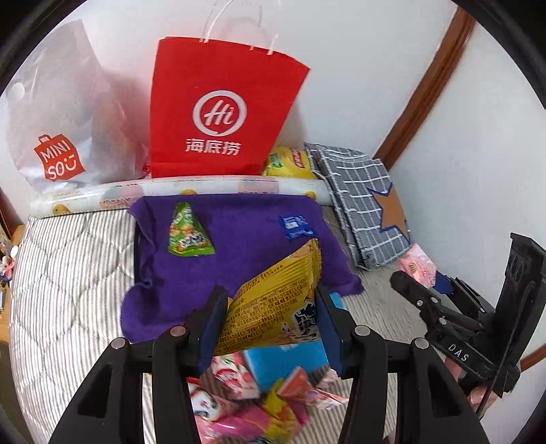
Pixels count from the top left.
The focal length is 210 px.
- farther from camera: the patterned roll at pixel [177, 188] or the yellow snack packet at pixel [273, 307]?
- The patterned roll
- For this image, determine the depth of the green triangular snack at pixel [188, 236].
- ~27.7 centimeters
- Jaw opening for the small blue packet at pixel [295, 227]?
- ~5.6 centimeters
